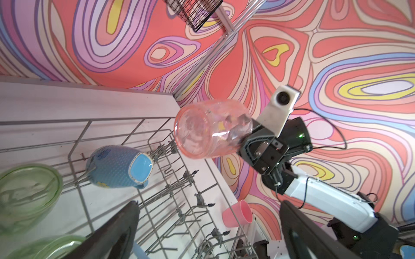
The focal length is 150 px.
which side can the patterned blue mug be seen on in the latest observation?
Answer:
left
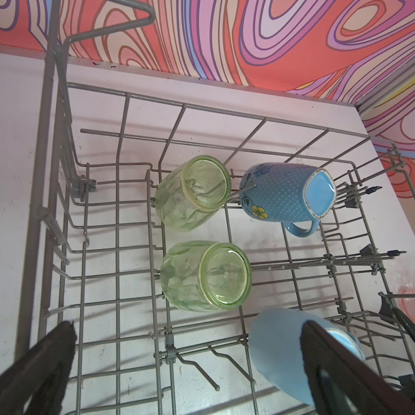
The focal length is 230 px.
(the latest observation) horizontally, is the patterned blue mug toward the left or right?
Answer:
right
